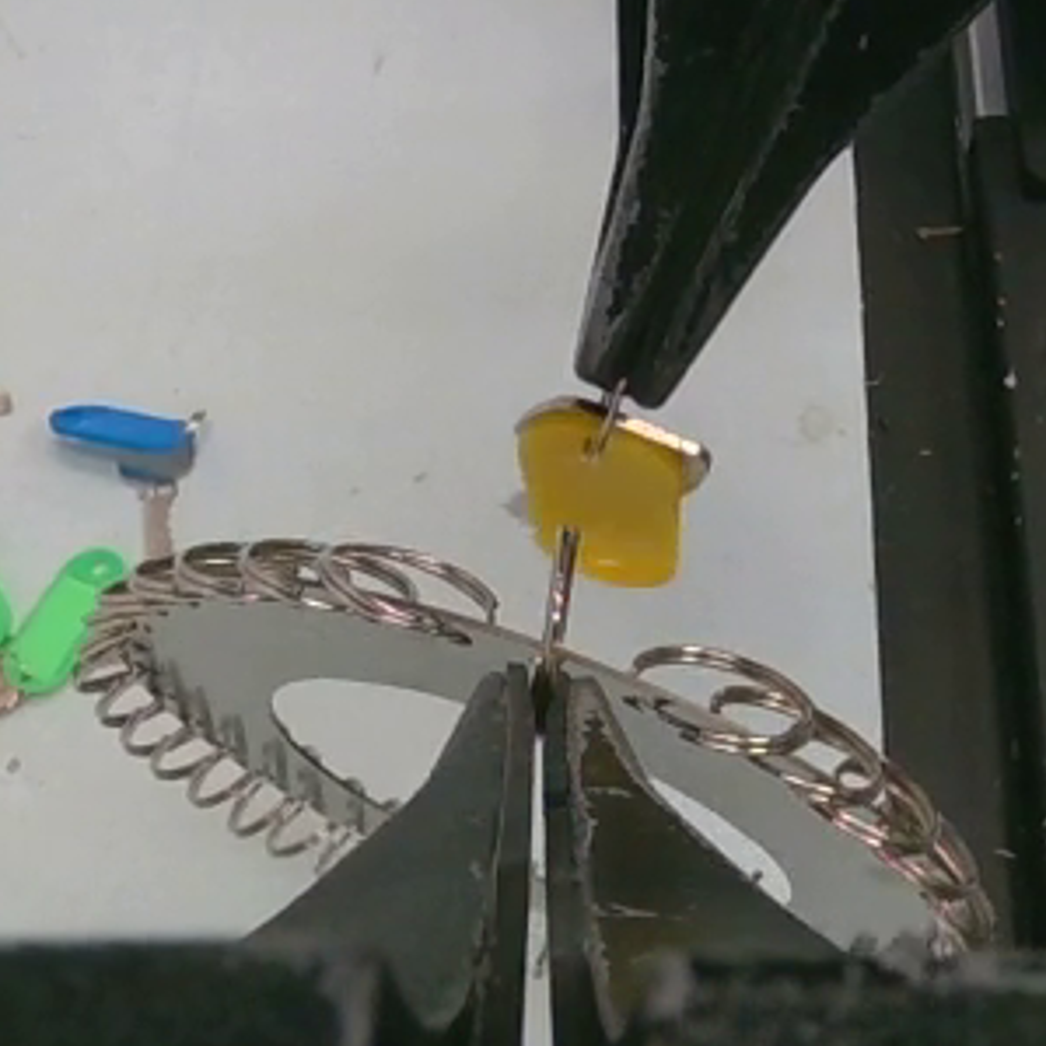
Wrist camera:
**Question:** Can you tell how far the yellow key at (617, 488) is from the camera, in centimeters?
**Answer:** roughly 16.5 centimeters

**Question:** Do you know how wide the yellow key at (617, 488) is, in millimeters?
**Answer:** roughly 21 millimeters

